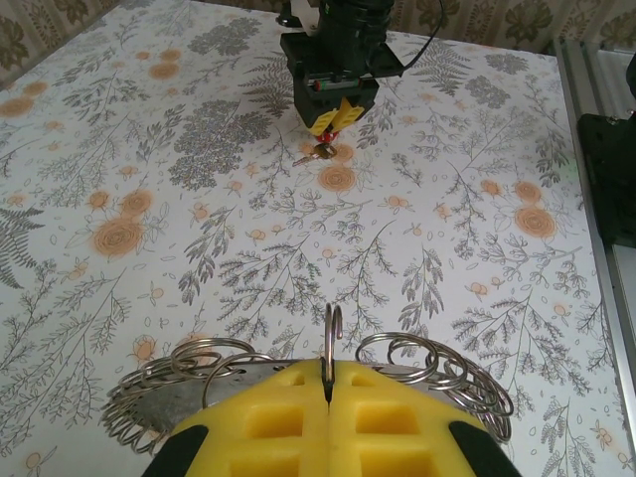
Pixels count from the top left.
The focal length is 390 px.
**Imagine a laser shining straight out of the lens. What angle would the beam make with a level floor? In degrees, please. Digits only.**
53

